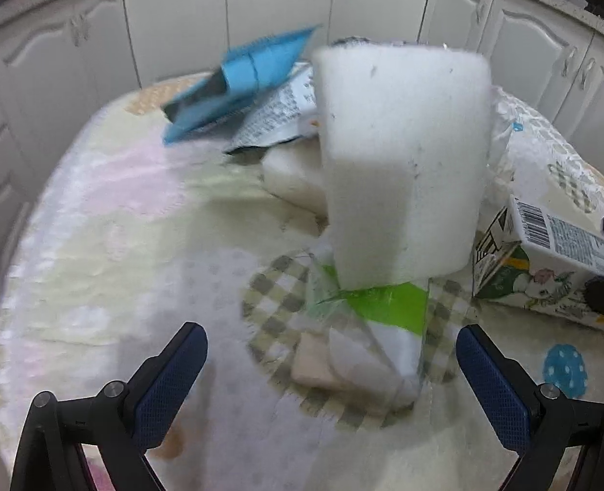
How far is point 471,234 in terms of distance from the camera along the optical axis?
0.09 m

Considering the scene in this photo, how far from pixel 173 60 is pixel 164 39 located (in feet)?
0.40

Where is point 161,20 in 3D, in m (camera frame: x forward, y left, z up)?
(0.919, 0.644, 0.965)

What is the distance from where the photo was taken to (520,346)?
0.12 metres

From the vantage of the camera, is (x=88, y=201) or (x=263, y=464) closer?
(x=263, y=464)

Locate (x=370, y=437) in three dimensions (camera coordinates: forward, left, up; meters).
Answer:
(0.098, -0.025, -0.076)

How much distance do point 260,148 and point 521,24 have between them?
3.377 feet

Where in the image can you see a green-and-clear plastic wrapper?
(375, 331)

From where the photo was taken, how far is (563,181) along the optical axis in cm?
20.1

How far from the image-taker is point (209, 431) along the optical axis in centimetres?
10.0

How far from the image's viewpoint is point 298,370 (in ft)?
0.36

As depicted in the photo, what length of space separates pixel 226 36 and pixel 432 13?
3.130 feet

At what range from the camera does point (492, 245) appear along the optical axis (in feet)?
0.39

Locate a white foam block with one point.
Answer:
(404, 161)

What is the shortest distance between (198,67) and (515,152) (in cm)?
139.6

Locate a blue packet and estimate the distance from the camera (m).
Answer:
[238,79], 0.132 m

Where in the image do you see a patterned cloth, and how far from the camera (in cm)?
(108, 239), 15.7 cm

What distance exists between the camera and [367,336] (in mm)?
100

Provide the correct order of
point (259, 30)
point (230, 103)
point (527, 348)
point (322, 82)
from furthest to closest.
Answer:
point (259, 30), point (230, 103), point (527, 348), point (322, 82)

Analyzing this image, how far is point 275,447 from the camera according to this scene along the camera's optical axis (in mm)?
97

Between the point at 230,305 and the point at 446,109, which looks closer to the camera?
the point at 446,109
